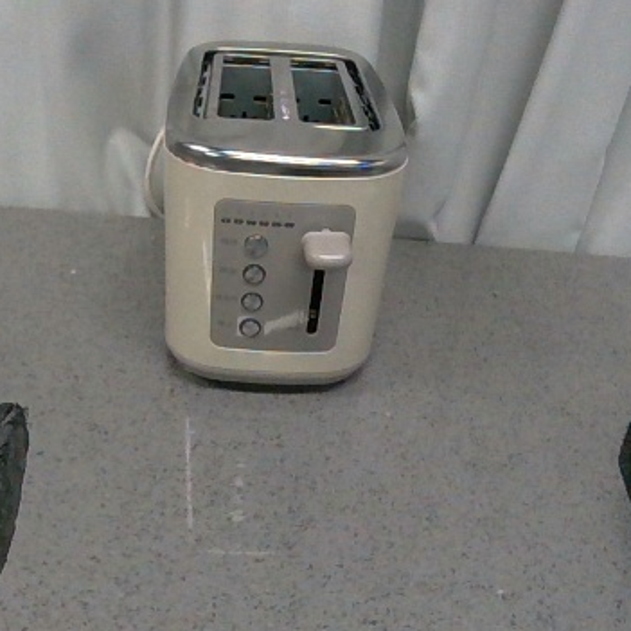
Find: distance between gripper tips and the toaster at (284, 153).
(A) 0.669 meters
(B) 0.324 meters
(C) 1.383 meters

B

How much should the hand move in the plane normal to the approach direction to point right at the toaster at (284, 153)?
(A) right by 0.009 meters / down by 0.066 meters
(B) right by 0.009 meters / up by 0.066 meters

A

